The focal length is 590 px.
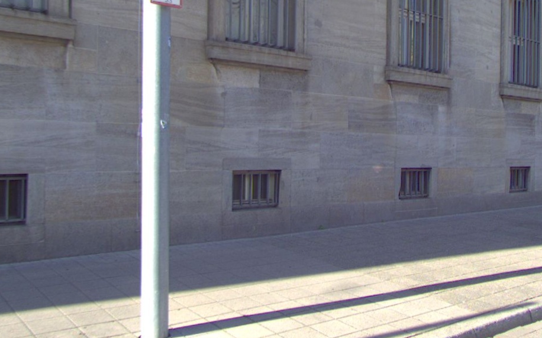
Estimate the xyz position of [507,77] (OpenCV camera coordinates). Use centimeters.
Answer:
(483, -179, 1154)

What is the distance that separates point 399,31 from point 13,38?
6236 millimetres

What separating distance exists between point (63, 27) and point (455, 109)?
7.05 metres

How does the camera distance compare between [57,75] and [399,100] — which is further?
[399,100]

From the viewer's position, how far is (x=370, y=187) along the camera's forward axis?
949 centimetres

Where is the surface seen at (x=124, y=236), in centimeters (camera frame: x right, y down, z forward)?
(-171, 76, 719)

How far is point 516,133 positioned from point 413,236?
5.01 m

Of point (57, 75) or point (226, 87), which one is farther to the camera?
point (226, 87)

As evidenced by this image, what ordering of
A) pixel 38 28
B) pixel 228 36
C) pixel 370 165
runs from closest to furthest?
1. pixel 38 28
2. pixel 228 36
3. pixel 370 165

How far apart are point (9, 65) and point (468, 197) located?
26.5ft

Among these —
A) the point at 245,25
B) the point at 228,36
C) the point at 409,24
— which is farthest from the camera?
the point at 409,24

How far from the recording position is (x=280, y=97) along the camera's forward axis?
331 inches

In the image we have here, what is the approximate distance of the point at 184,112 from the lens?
297 inches

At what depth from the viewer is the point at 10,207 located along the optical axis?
6.61 m

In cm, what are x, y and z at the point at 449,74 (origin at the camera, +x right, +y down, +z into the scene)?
(327, -165, 1040)

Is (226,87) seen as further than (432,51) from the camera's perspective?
No

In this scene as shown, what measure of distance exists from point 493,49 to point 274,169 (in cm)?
567

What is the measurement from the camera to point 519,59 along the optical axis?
12.6 metres

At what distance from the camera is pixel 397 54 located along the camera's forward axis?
9.67 metres

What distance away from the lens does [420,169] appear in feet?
34.5

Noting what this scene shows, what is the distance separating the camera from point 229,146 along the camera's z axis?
796 centimetres

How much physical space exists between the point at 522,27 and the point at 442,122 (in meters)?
3.27

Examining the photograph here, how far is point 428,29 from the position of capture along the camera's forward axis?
1060 centimetres
